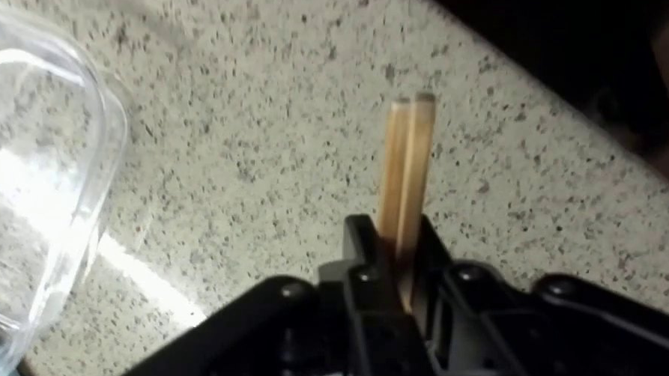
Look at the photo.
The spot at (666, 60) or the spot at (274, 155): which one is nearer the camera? the spot at (274, 155)
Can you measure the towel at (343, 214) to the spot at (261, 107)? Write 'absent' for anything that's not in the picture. absent
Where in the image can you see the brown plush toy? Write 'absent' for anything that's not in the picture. absent
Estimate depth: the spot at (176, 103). around 31.6 cm
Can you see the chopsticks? yes
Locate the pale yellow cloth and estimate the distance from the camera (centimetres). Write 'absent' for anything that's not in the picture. absent
